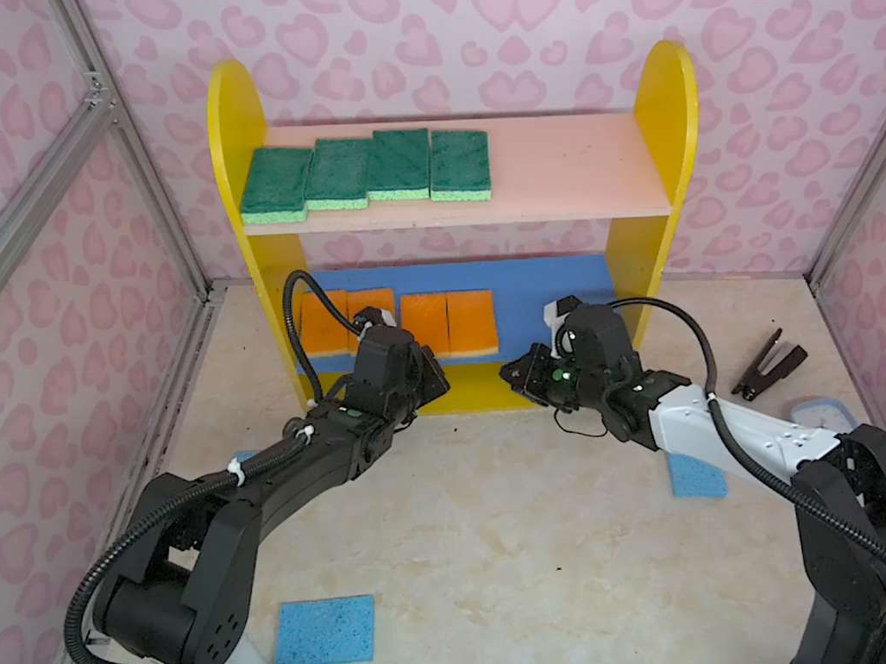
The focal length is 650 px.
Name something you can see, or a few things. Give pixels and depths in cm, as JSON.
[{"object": "left aluminium frame beam", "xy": [61, 161], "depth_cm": 82.6}, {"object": "black clip tool", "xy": [756, 380], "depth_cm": 105.0}]
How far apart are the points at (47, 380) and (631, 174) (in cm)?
79.8
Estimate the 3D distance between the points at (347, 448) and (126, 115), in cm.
68.8
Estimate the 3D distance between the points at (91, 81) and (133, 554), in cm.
74.9
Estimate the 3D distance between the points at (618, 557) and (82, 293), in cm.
85.7
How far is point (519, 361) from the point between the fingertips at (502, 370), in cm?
4.2
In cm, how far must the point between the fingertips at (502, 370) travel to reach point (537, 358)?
11.1
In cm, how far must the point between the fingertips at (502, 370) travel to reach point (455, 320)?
11.3
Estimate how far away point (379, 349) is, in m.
0.70
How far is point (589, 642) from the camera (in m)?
0.82
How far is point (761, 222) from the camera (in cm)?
117.6
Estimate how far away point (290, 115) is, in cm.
101.0
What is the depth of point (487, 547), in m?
0.91
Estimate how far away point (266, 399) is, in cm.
106.8
